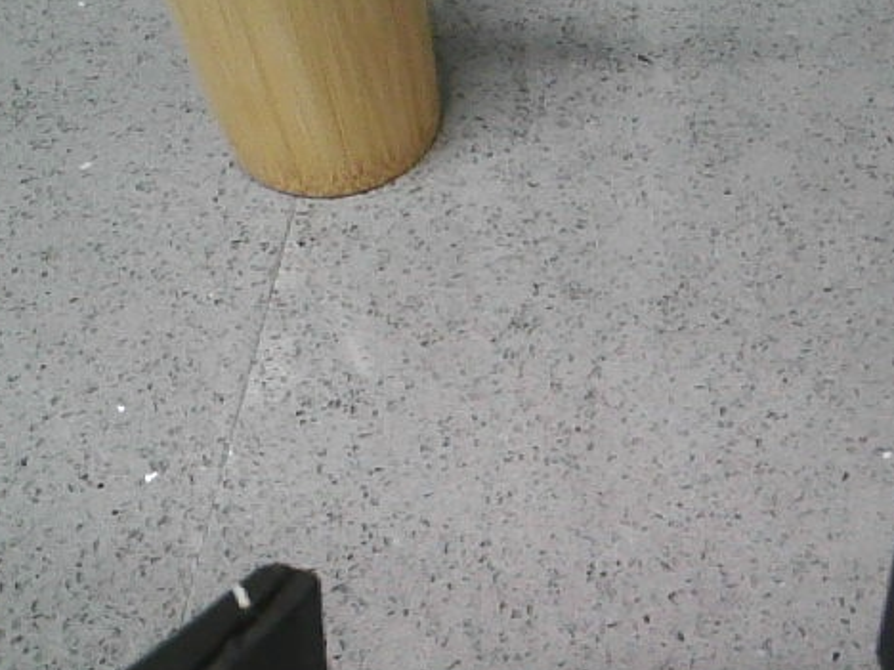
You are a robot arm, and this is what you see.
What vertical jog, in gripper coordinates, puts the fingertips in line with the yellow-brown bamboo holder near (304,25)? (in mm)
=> Move 67 millimetres up.
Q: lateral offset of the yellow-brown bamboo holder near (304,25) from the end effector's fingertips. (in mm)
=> Approximately 85 millimetres left.
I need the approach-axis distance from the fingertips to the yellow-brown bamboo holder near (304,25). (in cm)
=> 19.6 centimetres from the fingertips.
